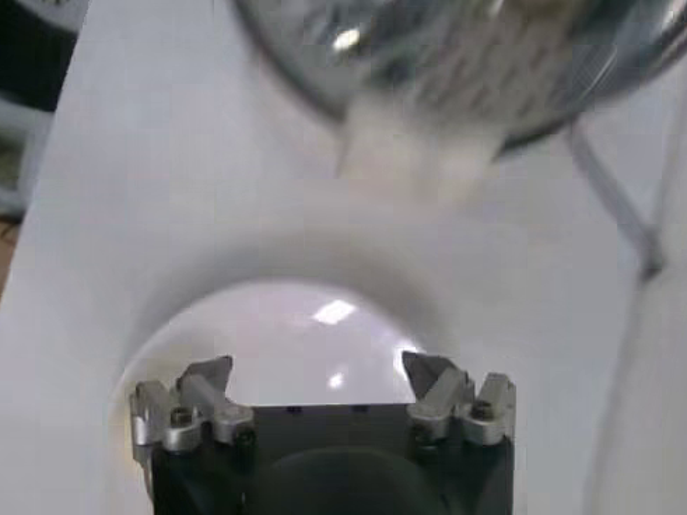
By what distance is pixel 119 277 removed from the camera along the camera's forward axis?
0.408 m

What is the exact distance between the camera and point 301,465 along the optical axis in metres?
0.130

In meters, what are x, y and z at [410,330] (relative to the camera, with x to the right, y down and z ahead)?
(0.063, 0.070, 0.448)

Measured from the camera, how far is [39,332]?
0.394 metres

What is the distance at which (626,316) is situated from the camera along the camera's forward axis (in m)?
0.482

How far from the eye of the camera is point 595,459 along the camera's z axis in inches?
18.44

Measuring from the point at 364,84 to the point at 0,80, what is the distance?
838 mm

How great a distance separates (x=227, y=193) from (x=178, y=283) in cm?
9.5

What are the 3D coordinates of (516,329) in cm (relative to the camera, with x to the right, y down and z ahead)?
(16.9, 7.1, 46.4)

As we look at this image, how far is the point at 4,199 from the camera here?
0.881m

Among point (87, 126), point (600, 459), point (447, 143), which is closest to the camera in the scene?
point (447, 143)

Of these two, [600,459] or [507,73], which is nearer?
[507,73]

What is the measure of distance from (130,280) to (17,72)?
0.669 meters

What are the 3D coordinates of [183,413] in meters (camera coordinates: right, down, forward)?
(-0.053, 0.052, 0.148)

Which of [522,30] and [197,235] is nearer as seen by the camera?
[522,30]

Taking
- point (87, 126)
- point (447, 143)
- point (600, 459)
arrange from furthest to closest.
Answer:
point (600, 459), point (87, 126), point (447, 143)

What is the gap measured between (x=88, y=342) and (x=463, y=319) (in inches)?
13.89

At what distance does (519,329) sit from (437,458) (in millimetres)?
352

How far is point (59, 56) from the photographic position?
34.31 inches

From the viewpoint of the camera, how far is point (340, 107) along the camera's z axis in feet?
0.932

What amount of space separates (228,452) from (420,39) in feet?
0.873

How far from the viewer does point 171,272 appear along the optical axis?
0.416 m

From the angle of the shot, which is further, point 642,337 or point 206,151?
point 642,337
